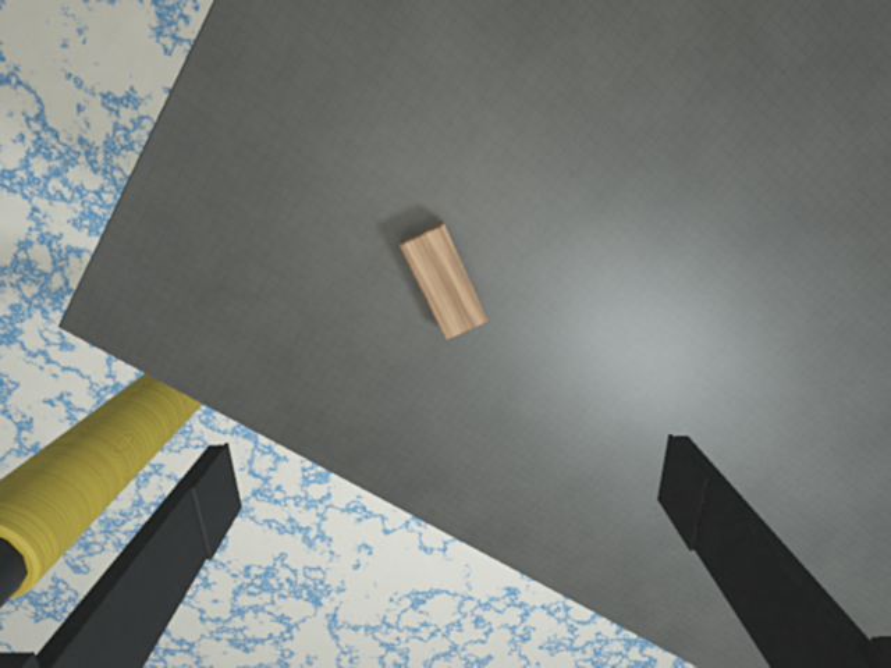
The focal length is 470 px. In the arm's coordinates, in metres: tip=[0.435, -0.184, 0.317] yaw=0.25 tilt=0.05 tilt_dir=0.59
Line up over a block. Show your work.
Block: pixel (443, 280)
Spot straight below the gripper: (431, 279)
Gap right in the image ≈ 0.008 m
Gap up in the image ≈ 0.000 m
Image right, in the arm's axes = (cos(yaw), sin(yaw)) = (cos(0.25), sin(0.25)) = (0.969, 0.247)
Image up, in the arm's axes = (-sin(yaw), cos(yaw)) = (-0.247, 0.969)
Move = gap right * image right + gap up * image up = 0.008 * (0.969, 0.247) + 0.000 * (-0.247, 0.969) = (0.008, 0.002) m
Target = tip + move = (0.435, -0.184) + (0.008, 0.002) = (0.443, -0.182) m
Length of the move = sqrt(0.008^2 + 0.002^2) = 0.008 m
Lined up before the move (within 0.02 m)? 0.008 < 0.02, so yes
